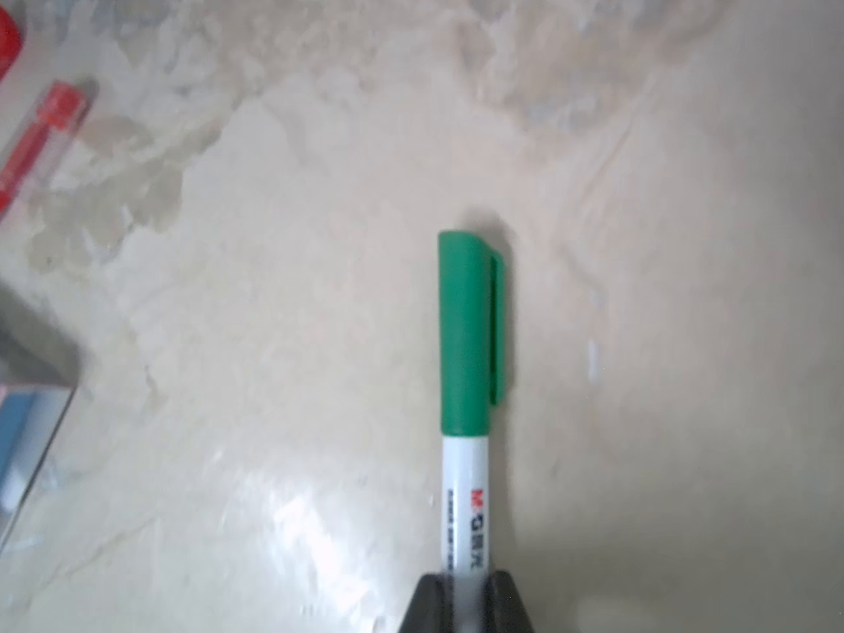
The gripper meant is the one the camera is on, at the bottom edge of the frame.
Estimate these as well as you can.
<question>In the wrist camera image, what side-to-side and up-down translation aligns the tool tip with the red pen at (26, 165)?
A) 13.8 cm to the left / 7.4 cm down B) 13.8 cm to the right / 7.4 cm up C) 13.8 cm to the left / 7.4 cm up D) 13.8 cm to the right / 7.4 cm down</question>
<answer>C) 13.8 cm to the left / 7.4 cm up</answer>
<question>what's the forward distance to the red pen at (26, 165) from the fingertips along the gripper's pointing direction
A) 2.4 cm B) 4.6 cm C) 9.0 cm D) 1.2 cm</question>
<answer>C) 9.0 cm</answer>
